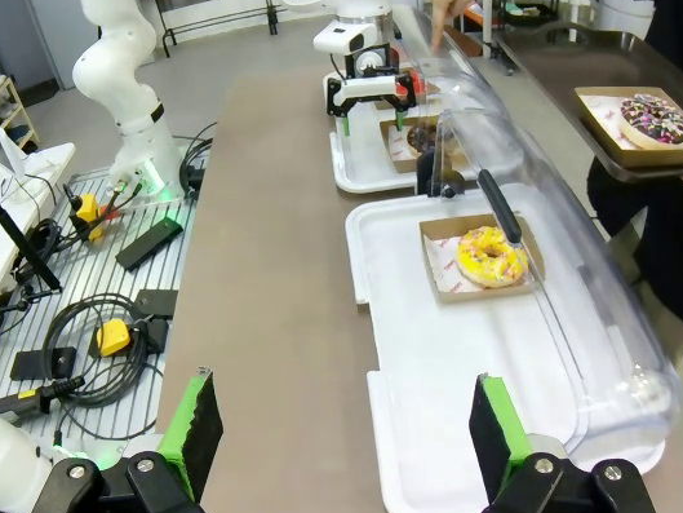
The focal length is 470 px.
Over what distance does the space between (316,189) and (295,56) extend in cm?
293.0

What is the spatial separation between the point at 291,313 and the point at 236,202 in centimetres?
26.6

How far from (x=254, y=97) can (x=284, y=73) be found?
137 millimetres

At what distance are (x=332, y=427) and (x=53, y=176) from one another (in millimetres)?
1041

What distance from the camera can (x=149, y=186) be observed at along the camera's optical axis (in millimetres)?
1030

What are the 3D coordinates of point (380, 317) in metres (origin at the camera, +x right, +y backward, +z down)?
(0.048, -0.569, 0.074)

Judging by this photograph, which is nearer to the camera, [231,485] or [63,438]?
[231,485]

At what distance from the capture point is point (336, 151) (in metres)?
0.791

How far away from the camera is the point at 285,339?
1.872 feet

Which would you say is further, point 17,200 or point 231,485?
point 17,200

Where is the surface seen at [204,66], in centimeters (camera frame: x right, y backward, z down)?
(-109.3, -345.3, -153.4)

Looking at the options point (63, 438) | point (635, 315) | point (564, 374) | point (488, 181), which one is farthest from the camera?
point (63, 438)

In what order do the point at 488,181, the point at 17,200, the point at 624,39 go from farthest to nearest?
the point at 17,200
the point at 624,39
the point at 488,181

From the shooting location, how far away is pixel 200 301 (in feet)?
2.061

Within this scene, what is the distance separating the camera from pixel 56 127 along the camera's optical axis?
3.233 m

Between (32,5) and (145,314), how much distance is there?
13.527 ft

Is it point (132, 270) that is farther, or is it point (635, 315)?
point (132, 270)

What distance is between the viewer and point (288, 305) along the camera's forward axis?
607 mm

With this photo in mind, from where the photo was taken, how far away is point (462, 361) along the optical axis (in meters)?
0.514

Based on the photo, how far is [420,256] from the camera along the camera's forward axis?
2.073ft

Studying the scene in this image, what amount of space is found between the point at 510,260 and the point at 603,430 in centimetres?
31.3

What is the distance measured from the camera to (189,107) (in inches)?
115.28

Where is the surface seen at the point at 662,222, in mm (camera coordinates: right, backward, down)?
(451, -547, -46)
